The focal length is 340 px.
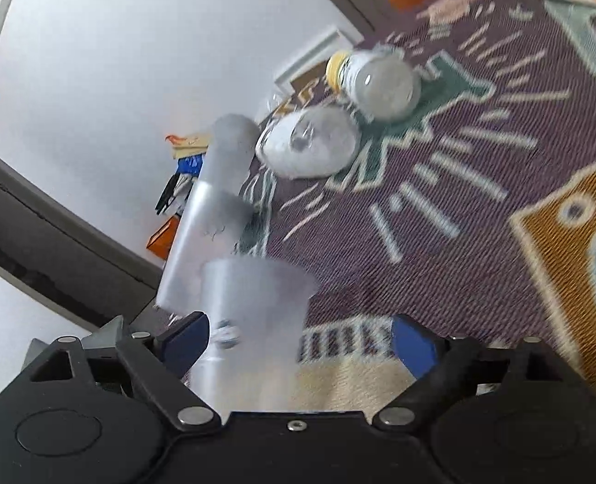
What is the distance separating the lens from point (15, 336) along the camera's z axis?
64.93 inches

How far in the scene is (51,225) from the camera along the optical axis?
7.524 ft

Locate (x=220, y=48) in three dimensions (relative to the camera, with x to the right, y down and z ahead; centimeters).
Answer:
(-40.9, -102.3, 158.0)

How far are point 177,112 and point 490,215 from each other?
2.030 metres

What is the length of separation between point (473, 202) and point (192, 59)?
1855 millimetres

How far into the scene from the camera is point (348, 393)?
188mm

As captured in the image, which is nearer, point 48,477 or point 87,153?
point 48,477

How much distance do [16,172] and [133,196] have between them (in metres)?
1.143

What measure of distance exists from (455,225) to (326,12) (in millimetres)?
1646

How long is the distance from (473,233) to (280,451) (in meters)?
0.175

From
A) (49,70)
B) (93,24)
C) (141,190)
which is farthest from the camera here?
(141,190)

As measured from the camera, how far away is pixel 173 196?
2.058 meters

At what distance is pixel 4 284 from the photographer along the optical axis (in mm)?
1676

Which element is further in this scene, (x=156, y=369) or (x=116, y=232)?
(x=116, y=232)

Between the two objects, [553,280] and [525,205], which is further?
[525,205]

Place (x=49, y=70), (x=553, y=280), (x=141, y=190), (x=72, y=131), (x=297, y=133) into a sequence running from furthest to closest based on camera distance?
1. (x=141, y=190)
2. (x=72, y=131)
3. (x=49, y=70)
4. (x=297, y=133)
5. (x=553, y=280)

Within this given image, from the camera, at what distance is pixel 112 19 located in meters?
1.399

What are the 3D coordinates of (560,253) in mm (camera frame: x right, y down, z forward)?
(131, 6, 134)

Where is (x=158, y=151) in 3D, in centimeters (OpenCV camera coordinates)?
(-91.7, -59.1, 206.6)

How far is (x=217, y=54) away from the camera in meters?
1.607

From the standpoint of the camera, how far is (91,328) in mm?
2043

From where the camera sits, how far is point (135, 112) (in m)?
1.852

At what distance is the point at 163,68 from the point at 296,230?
180.6 cm
